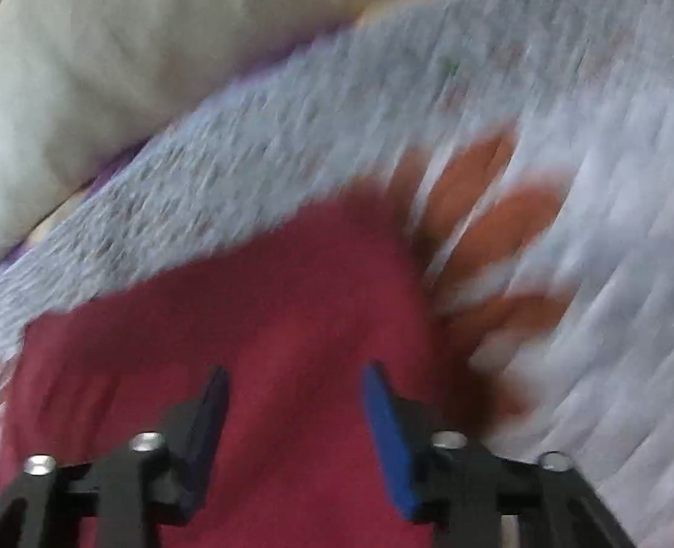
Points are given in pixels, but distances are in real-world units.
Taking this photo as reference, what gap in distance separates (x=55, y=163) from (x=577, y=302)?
523 millimetres

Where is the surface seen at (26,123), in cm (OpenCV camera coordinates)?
(-35.0, -17.6, 29.5)

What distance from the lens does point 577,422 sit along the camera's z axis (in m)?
0.110

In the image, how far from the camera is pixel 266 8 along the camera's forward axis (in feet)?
0.900

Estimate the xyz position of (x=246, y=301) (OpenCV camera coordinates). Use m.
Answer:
(-0.050, 0.015, 0.204)

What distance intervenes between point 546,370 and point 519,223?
5.9 cm

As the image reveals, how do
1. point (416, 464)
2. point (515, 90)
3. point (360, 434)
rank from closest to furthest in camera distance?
1. point (416, 464)
2. point (360, 434)
3. point (515, 90)

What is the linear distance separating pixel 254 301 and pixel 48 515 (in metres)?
0.160

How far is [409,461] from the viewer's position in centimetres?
7.4

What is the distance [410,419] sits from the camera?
0.089 meters

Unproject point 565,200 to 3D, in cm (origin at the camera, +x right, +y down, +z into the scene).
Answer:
(9.4, -2.9, 13.1)

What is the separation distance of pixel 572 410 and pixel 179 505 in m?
0.130

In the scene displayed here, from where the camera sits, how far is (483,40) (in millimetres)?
198

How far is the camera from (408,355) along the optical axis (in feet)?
0.467

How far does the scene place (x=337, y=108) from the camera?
0.763 ft

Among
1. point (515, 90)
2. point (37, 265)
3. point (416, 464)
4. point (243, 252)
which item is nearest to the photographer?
point (416, 464)

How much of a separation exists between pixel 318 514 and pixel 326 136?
210 millimetres

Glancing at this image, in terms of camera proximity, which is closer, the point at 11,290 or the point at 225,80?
the point at 225,80

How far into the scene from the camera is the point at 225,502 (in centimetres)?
14.5

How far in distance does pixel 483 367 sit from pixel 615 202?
8.7 centimetres

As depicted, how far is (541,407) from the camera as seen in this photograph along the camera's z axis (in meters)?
0.120

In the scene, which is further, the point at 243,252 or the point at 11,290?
the point at 11,290

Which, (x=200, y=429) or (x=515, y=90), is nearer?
(x=200, y=429)
